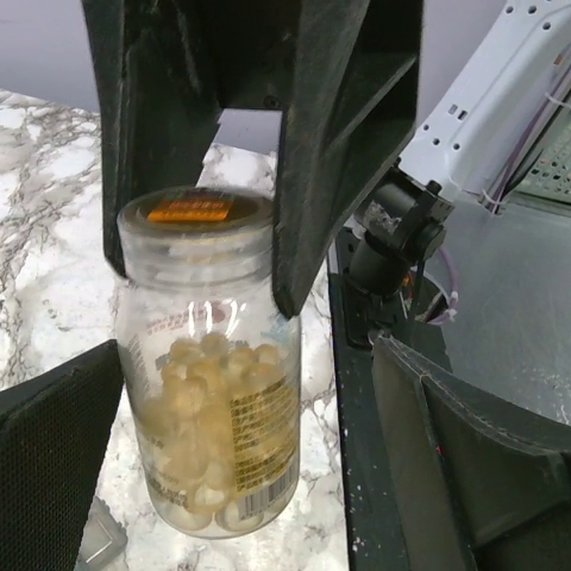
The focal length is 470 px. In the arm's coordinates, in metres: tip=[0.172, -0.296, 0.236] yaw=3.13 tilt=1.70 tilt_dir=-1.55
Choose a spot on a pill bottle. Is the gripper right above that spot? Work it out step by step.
Pill bottle: pixel (209, 393)
Spot straight below the gripper: (248, 349)
Error right in the image: about -0.012 m
Error up in the image: about -0.031 m
Image right, in the arm's axes = (cos(yaw), sin(yaw)) = (cos(3.13), sin(3.13)) = (-1.000, 0.012)
Image up, in the arm's axes = (-sin(yaw), cos(yaw)) = (-0.012, -1.000)
Move = error right * image right + error up * image up = -0.012 * (-1.000, 0.012) + (-0.031) * (-0.012, -1.000) = (0.012, 0.031) m
New position = tip + move = (0.172, -0.296) + (0.012, 0.031) = (0.184, -0.265) m
Length of the move = sqrt(0.012^2 + 0.031^2) = 0.033 m
Lined up (within 0.02 m)? 0.033 >= 0.02, so no
